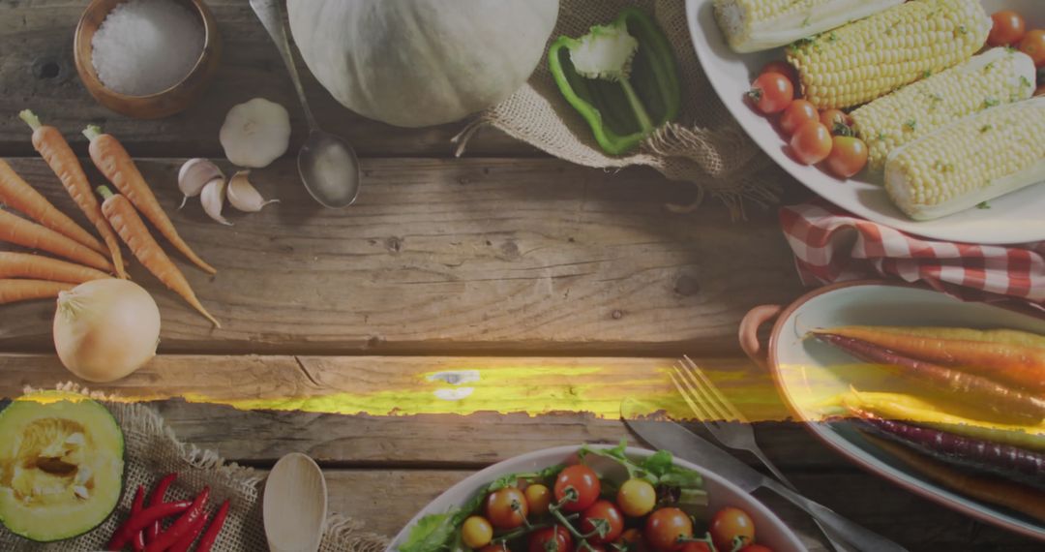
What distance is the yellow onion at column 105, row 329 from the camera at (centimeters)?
78 centimeters
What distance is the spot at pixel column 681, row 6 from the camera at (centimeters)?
80 centimeters
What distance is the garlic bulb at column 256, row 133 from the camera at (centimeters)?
81 centimeters
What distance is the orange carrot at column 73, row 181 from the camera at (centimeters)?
80 centimeters
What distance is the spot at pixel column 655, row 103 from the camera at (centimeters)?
81 centimeters
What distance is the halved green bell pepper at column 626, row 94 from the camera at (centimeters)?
81 centimeters
